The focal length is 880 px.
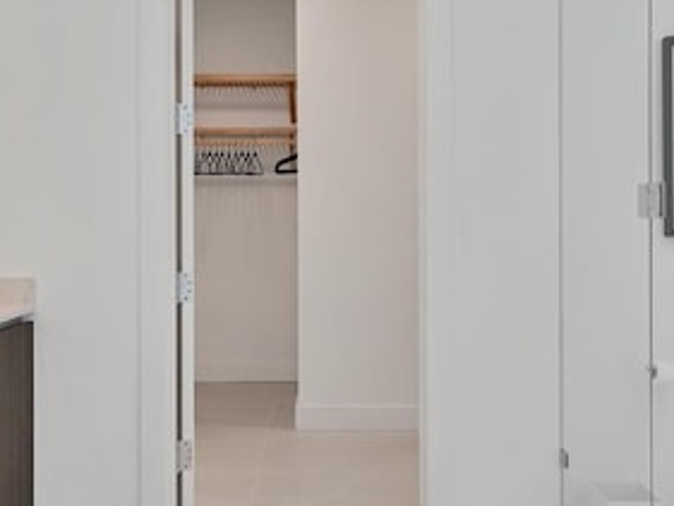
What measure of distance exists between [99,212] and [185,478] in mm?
990

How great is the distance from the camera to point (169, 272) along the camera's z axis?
2.96 meters

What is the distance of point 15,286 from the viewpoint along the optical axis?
290cm

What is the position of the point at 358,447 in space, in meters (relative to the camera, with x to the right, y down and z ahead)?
(0.10, 0.94, 4.29)

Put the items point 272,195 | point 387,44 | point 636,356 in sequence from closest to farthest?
point 636,356 → point 387,44 → point 272,195

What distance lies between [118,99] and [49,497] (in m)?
1.36

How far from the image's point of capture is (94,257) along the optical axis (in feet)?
9.63

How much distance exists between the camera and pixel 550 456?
9.80 feet

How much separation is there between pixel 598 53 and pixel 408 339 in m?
2.38

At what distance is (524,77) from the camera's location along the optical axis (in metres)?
2.93

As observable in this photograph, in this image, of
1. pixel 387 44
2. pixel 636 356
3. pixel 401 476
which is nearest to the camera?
pixel 636 356

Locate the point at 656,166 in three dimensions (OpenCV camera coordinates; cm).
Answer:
(78, -21, 216)

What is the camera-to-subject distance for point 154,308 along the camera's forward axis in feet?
9.65

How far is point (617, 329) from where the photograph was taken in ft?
7.93

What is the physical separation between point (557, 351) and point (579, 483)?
0.43 metres

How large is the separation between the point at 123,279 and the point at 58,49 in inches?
31.6

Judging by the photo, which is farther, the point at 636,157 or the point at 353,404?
the point at 353,404

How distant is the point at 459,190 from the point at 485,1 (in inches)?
25.2

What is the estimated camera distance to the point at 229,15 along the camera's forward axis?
5.91m

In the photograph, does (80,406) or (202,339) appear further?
(202,339)

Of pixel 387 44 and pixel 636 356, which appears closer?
pixel 636 356

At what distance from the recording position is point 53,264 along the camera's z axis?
2.93m

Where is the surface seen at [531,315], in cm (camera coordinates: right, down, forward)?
(65, 21, 296)
